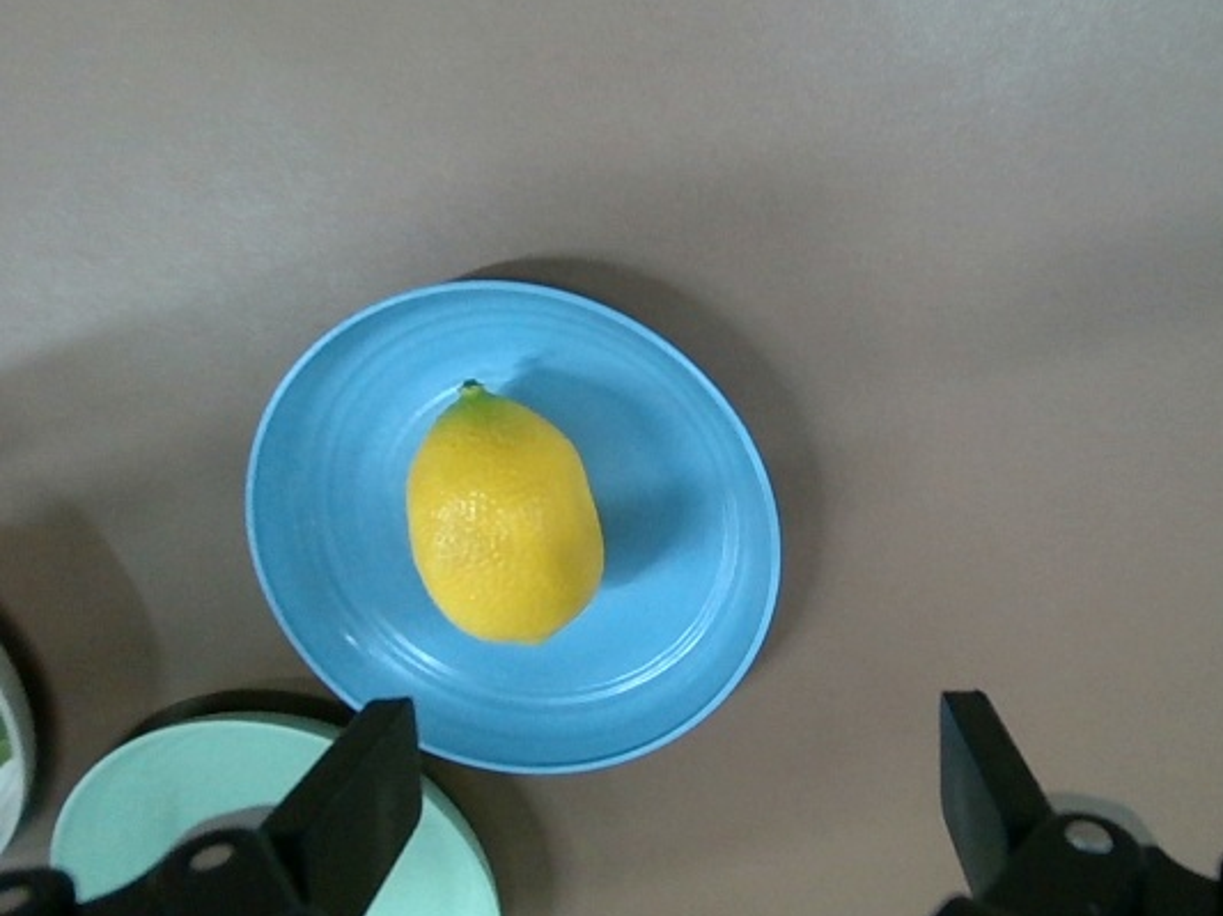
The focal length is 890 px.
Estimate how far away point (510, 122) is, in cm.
30.4
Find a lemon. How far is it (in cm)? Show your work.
Pixel: (501, 510)
Edge pixels: (455, 623), (554, 425)
Size in the image = sqrt((554 - 455)^2 + (623 - 425)^2) = 221 px
Physical size ≈ 7.2 cm
Distance = focal length * physical size / size in the image = 890 * 7.2 / 221 = 29.0 cm
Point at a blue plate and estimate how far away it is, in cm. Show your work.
Pixel: (671, 632)
Edge pixels: (283, 386), (747, 665)
Size in the image = sqrt((747 - 283)^2 + (665 - 386)^2) = 541 px
Physical size ≈ 19.5 cm
Distance = focal length * physical size / size in the image = 890 * 19.5 / 541 = 32.1 cm
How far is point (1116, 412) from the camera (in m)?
0.319
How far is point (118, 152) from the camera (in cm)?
31.7
